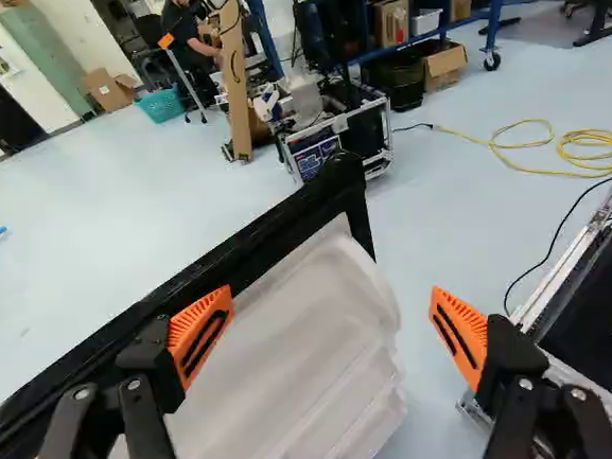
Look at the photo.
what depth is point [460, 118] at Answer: ~1.71 m
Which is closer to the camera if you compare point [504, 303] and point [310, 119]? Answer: point [504, 303]
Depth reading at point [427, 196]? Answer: ~1.28 m
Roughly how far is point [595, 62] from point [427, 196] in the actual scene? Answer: ~2.14 m
